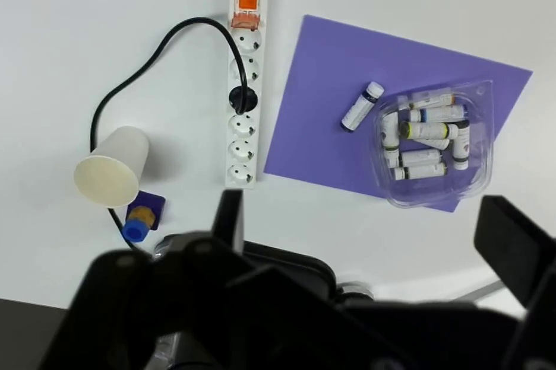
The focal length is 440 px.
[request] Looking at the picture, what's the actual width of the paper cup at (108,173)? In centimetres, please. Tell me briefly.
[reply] For the paper cup at (108,173), the width is 7.9 centimetres.
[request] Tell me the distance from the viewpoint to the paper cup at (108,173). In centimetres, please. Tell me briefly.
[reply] From where the picture was taken, the paper cup at (108,173) is about 56.8 centimetres away.
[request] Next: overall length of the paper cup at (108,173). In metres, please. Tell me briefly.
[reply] At full length, the paper cup at (108,173) measures close to 0.118 metres.
